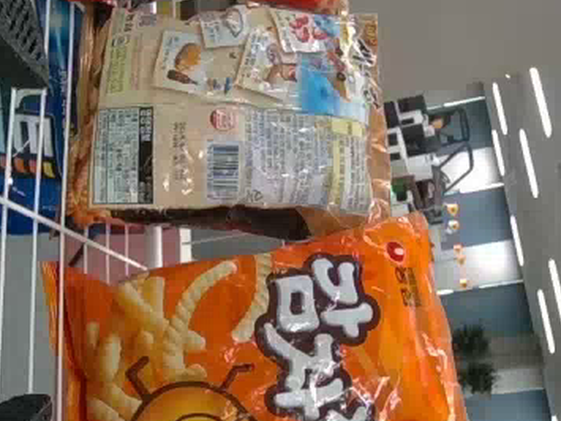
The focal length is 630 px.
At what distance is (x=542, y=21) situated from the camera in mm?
2123

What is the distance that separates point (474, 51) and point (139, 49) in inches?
82.19

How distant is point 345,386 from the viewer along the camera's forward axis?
0.326m

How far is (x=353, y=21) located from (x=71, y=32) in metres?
0.196

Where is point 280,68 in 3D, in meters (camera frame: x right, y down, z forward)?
(0.000, -0.088, 0.391)

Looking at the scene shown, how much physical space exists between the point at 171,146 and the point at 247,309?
108 millimetres

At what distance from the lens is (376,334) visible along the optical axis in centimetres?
33.9

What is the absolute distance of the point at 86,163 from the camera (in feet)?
1.201

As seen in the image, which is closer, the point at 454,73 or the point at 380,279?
the point at 380,279

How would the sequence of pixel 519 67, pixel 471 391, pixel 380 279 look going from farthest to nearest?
1. pixel 471 391
2. pixel 519 67
3. pixel 380 279

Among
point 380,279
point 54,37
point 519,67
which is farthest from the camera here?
point 519,67

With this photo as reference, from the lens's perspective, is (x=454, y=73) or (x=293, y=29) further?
(x=454, y=73)

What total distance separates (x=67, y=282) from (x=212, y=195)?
96 millimetres

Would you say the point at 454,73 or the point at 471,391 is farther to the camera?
the point at 471,391

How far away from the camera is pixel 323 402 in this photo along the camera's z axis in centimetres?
32.1

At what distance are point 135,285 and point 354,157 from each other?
15.8cm

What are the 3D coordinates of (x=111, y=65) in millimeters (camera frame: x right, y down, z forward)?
(-101, -87, 380)

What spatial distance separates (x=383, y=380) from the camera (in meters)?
0.332

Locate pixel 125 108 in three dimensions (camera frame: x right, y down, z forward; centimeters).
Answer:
(-9.0, -6.0, 37.0)

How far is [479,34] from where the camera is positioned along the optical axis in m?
2.160

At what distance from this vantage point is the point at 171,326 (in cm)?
32.3

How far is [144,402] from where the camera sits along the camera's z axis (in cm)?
30.9
